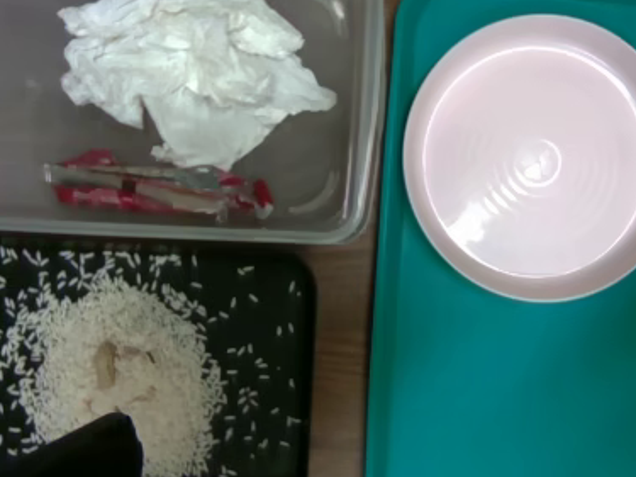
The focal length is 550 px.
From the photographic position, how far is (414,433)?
367 millimetres

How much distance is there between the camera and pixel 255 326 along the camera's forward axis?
0.376 meters

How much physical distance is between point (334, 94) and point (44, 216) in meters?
0.202

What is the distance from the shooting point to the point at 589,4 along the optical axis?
0.359 meters

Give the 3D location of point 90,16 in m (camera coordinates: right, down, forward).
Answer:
(-0.126, -0.125, 0.335)

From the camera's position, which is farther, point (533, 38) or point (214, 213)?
point (533, 38)

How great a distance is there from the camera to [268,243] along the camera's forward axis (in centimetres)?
37.6

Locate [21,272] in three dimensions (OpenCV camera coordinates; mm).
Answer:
(-189, 22, 388)

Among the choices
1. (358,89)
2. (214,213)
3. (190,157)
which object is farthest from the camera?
(358,89)

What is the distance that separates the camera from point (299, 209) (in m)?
0.370

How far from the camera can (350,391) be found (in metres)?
0.371

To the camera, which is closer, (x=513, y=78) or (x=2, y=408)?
(x=513, y=78)

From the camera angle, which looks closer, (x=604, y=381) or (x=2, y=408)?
(x=604, y=381)

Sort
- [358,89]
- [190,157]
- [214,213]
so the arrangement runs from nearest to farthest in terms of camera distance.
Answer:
[214,213] → [190,157] → [358,89]

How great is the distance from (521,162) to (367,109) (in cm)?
14.6

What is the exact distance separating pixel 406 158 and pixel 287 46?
10.1 cm

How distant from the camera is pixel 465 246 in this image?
36.2cm

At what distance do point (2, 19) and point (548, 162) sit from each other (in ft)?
1.200

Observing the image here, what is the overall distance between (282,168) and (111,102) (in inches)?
4.15

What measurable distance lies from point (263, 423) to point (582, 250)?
246 mm

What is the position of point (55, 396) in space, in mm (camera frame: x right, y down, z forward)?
(-168, 103, 384)

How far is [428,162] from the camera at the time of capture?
36.3 cm

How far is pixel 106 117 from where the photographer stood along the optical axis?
0.380 meters
